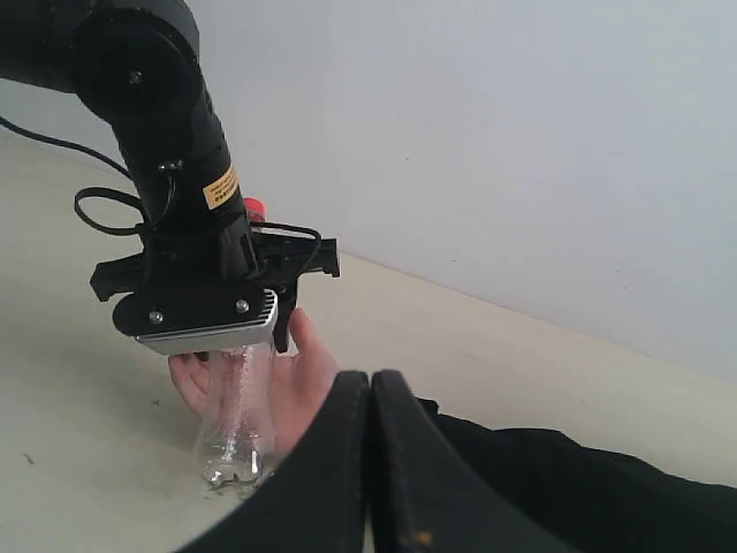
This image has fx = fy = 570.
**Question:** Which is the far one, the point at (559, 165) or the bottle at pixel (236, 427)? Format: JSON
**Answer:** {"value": "point at (559, 165)"}

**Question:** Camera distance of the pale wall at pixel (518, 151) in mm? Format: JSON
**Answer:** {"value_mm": 687}

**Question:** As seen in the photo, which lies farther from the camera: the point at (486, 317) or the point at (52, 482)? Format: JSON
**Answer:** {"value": "point at (486, 317)"}

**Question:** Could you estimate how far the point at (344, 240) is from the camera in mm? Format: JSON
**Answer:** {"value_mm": 838}

